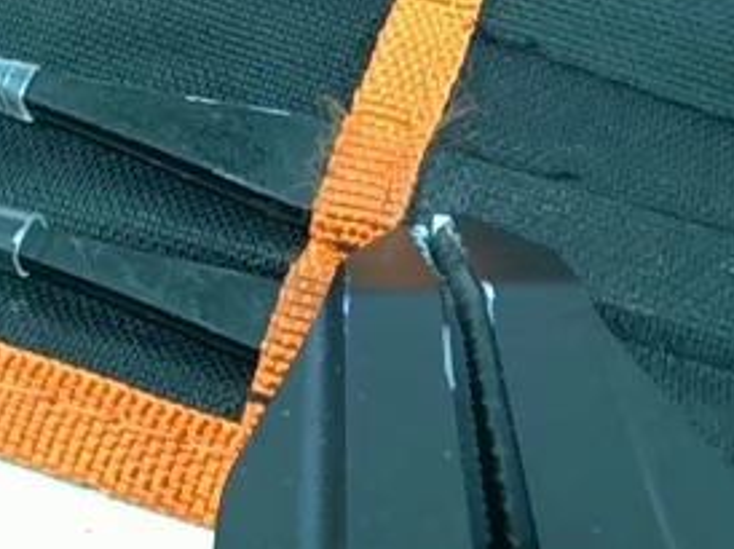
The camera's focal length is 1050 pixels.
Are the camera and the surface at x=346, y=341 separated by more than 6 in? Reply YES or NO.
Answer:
NO
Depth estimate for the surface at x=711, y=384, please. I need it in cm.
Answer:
Roughly 10.1 cm from the viewpoint.
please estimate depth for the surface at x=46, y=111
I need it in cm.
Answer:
11.3 cm from the camera.
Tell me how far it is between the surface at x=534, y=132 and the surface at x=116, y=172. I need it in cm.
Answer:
They're about 4.5 cm apart.
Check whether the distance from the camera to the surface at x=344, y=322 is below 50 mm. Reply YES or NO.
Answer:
NO
